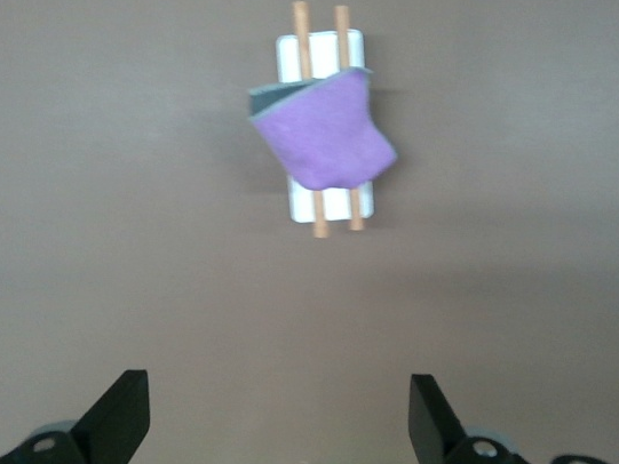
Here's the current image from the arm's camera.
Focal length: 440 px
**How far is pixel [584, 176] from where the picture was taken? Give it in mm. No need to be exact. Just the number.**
585

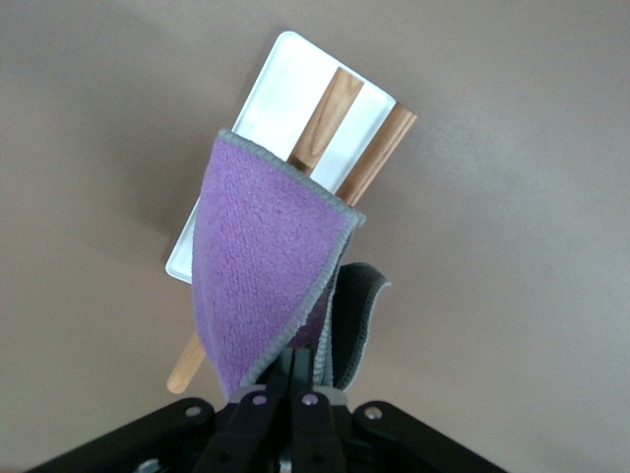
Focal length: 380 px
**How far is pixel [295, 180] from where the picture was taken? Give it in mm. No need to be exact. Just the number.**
152

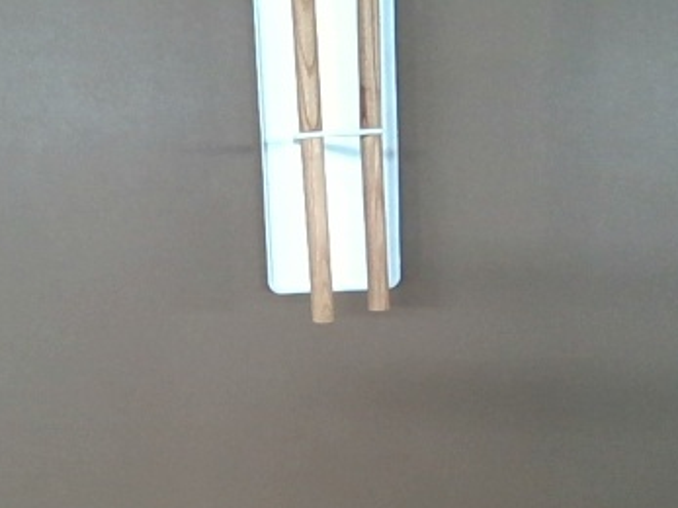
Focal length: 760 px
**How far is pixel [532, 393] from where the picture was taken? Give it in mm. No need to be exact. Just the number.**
644

